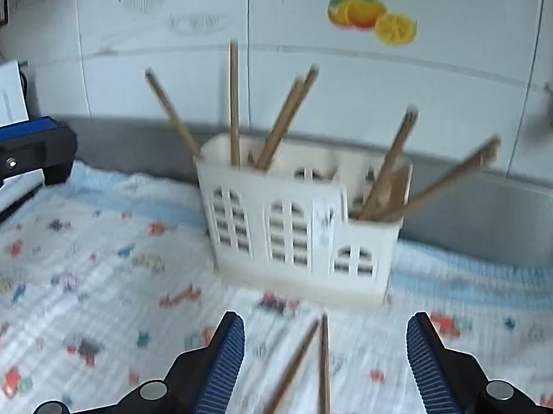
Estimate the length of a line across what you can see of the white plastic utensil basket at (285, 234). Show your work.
Physical span ~ 15.6 cm
Edge pixels: (287, 296), (304, 143)
Apparent span = sqrt((304 - 287)**2 + (296 - 143)**2) = 154 px
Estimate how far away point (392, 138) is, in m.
0.42
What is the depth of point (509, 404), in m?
0.07
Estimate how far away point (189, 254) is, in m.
0.43
